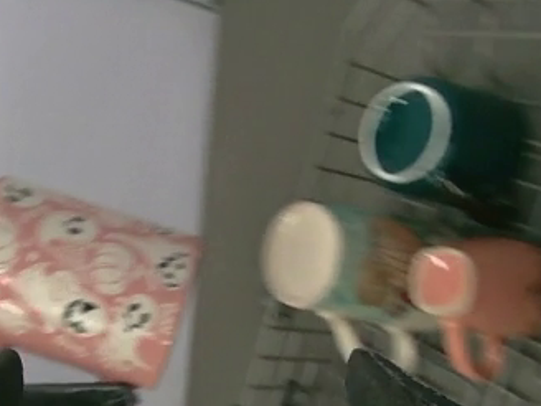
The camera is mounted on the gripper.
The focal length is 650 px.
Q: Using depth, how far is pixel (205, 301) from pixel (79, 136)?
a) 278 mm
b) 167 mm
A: a) 278 mm
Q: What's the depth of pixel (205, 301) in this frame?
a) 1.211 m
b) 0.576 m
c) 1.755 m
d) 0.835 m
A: d) 0.835 m
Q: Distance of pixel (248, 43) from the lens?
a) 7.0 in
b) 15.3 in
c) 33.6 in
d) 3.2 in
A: c) 33.6 in
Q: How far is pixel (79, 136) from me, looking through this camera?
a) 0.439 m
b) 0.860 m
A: b) 0.860 m
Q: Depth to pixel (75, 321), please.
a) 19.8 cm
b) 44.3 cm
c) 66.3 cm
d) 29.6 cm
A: d) 29.6 cm
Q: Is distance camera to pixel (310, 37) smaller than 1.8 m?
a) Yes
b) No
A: a) Yes
